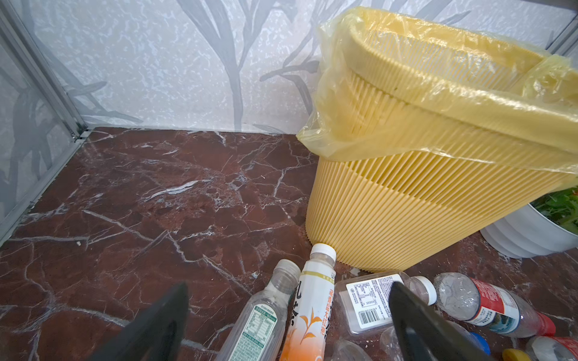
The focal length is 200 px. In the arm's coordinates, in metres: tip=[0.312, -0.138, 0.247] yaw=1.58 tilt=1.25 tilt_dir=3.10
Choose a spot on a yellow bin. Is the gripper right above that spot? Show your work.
Yellow bin: pixel (440, 132)
Going straight down, the gripper lands at: (259, 353)
Gap right in the picture ~ 0.110 m
Gap up in the picture ~ 0.098 m
Picture right, in the arm's axes = (cos(yaw), sin(yaw)) = (cos(1.58), sin(1.58)) = (-0.009, 1.000)
Picture up, in the arm's axes = (-sin(yaw), cos(yaw)) = (-1.000, -0.009)
Move = gap right * picture right + gap up * picture up = 0.110 * (-0.009, 1.000) + 0.098 * (-1.000, -0.009) = (-0.099, 0.109) m
Target = tip + move = (0.312, -0.138) + (-0.099, 0.109) = (0.213, -0.029) m
Distance to move = sqrt((-0.099)**2 + 0.109**2) = 0.147 m
Lined up (within 0.02 m)? 0.147 >= 0.02, so no
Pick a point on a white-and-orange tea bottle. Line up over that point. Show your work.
White-and-orange tea bottle: pixel (303, 347)
Going straight down, the gripper lands at: (259, 353)
Gap right in the picture ~ 0.050 m
Gap up in the picture ~ 0.007 m
Picture right, in the arm's axes = (cos(yaw), sin(yaw)) = (cos(1.58), sin(1.58)) = (-0.009, 1.000)
Picture up, in the arm's axes = (-sin(yaw), cos(yaw)) = (-1.000, -0.009)
Move = gap right * picture right + gap up * picture up = 0.050 * (-0.009, 1.000) + 0.007 * (-1.000, -0.009) = (-0.007, 0.050) m
Target = tip + move = (0.312, -0.138) + (-0.007, 0.050) = (0.305, -0.088) m
Distance to move = sqrt((-0.007)**2 + 0.050**2) = 0.050 m
Lined up already (within 0.02 m)? 0.050 >= 0.02, so no
